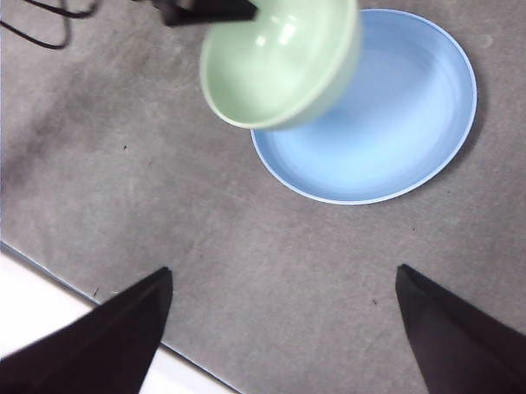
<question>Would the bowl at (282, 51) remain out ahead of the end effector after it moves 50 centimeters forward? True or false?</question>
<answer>False</answer>
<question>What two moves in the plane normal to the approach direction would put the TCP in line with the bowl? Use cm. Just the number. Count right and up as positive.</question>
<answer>[-0.2, 5.7]</answer>
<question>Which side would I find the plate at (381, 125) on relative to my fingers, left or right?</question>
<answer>right</answer>
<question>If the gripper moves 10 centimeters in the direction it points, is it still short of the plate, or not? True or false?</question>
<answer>True</answer>
